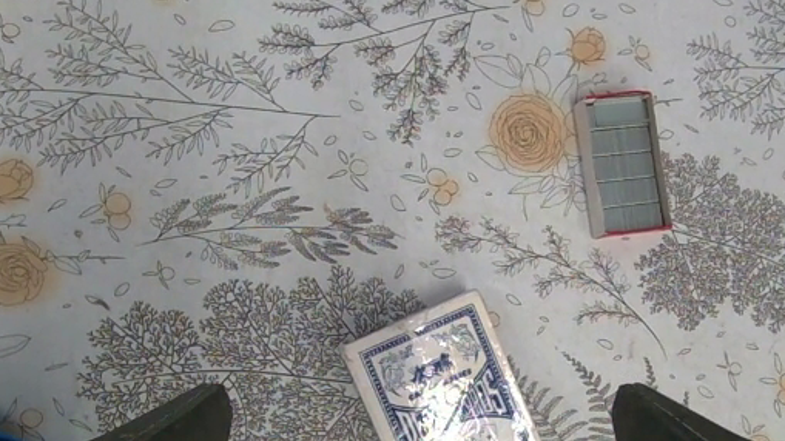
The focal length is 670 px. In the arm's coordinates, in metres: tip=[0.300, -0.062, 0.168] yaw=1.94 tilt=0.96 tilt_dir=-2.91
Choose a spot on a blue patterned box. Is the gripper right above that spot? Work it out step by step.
Blue patterned box: pixel (429, 367)
Where the gripper would land: (365, 371)
Gap right in the picture ~ 0.028 m
Gap up in the picture ~ 0.002 m
Picture right, in the arm's axes = (cos(yaw), sin(yaw)) = (cos(1.94), sin(1.94)) = (-0.361, 0.933)
Picture up, in the arm's axes = (-sin(yaw), cos(yaw)) = (-0.933, -0.361)
Move = gap right * picture right + gap up * picture up = 0.028 * (-0.361, 0.933) + 0.002 * (-0.933, -0.361) = (-0.012, 0.025) m
New position = tip + move = (0.300, -0.062) + (-0.012, 0.025) = (0.288, -0.037) m
Distance to move = sqrt((-0.012)**2 + 0.025**2) = 0.028 m
Lined up (within 0.02 m)? 0.028 >= 0.02, so no
